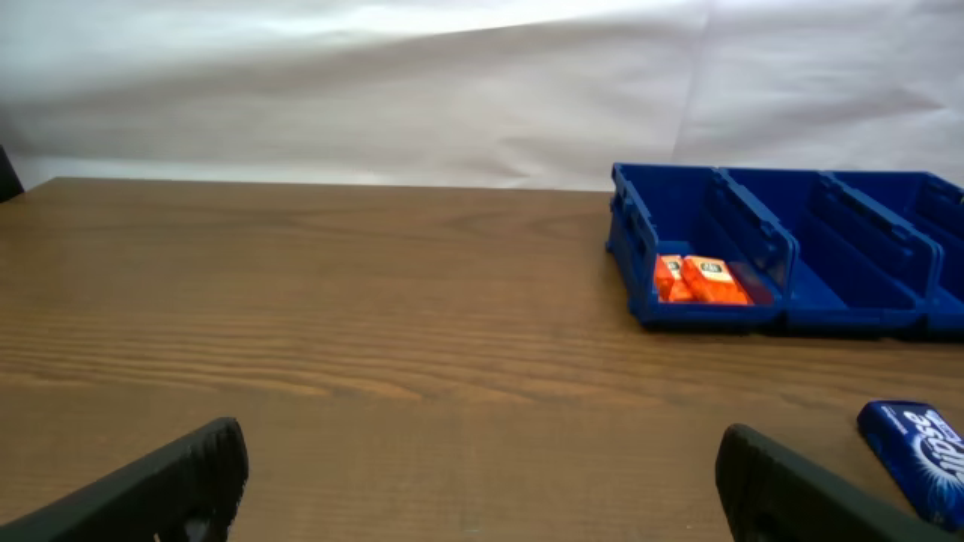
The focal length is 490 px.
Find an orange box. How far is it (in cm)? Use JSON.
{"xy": [714, 286], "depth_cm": 37.5}
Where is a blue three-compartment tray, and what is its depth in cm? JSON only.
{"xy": [838, 241], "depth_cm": 42.3}
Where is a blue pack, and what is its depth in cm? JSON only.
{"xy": [915, 443], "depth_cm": 26.5}
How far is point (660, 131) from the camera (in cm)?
55.8
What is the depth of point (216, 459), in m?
0.090
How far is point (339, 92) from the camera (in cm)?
55.5
